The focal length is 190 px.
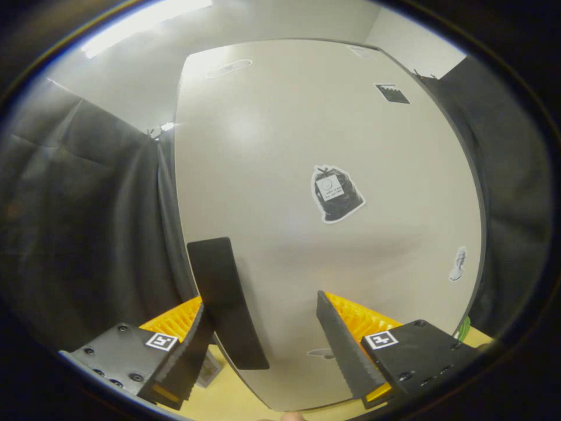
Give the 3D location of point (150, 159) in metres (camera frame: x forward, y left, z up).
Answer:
(0.788, 0.662, 0.307)

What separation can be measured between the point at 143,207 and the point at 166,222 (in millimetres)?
136

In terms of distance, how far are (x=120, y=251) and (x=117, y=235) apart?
0.069 metres

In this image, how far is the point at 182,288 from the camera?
0.723 meters

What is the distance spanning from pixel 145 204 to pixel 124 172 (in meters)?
0.202

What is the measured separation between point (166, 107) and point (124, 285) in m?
1.242

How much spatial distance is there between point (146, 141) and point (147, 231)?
1.797ft

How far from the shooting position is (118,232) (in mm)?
526

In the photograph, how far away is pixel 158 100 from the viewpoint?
99.7cm

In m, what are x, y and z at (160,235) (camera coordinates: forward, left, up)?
(0.756, 0.555, -0.130)

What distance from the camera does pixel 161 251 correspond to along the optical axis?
73.7cm

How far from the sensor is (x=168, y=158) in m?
0.820

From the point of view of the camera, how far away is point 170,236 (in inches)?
29.90

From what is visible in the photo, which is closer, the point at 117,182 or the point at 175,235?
the point at 117,182

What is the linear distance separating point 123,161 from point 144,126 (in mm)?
517

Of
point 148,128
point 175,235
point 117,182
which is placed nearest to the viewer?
point 117,182

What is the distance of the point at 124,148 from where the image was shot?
1.954 ft

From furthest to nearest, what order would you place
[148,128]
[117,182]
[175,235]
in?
[148,128], [175,235], [117,182]

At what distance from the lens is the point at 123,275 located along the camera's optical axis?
48.6 centimetres

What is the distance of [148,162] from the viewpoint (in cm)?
77.2

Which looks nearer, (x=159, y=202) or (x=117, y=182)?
(x=117, y=182)

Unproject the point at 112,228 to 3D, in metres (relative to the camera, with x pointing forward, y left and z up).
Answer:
(0.501, 0.618, -0.067)
